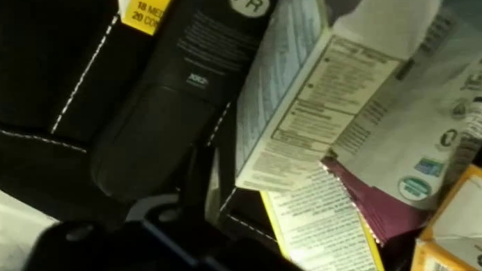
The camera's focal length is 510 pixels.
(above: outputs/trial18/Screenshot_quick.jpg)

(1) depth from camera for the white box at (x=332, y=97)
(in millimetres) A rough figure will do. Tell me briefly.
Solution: 160 mm or so.
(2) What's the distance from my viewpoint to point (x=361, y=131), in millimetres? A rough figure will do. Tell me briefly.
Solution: It's 196 mm away.
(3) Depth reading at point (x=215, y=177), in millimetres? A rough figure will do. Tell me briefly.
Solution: Maybe 142 mm.
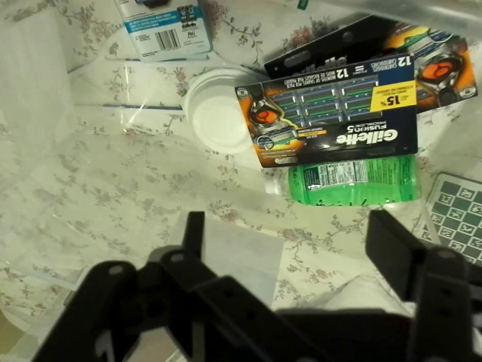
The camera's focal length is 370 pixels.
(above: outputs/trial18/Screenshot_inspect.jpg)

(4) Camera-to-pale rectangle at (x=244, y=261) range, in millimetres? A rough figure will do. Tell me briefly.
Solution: Around 530 mm.
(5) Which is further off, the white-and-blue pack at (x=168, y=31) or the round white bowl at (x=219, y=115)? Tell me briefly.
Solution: It would be the round white bowl.
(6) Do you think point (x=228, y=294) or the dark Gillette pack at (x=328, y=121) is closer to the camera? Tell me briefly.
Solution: Pretty sure it's point (x=228, y=294).
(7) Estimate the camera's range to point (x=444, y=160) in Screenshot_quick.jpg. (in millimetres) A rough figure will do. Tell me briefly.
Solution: Approximately 193 mm.
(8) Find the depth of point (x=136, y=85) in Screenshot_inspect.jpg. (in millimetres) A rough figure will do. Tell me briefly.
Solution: Somewhere near 543 mm.
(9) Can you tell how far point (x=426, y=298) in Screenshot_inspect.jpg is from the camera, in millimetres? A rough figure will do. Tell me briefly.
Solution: Close to 94 mm.
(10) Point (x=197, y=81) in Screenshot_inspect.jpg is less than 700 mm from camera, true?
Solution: yes
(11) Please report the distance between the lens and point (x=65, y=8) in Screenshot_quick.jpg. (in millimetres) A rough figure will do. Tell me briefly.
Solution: Roughly 230 mm.
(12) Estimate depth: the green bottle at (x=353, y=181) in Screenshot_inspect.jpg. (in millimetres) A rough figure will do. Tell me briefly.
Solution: Approximately 487 mm.
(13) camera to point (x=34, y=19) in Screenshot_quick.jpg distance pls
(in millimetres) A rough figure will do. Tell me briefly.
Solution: 228 mm or so.
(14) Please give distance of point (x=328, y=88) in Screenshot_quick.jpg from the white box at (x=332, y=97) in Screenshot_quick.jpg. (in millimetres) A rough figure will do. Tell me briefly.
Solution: Somewhere around 5 mm.
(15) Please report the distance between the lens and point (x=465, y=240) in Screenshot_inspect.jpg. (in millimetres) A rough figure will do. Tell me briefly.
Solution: Point (x=465, y=240) in Screenshot_inspect.jpg sits about 541 mm away.
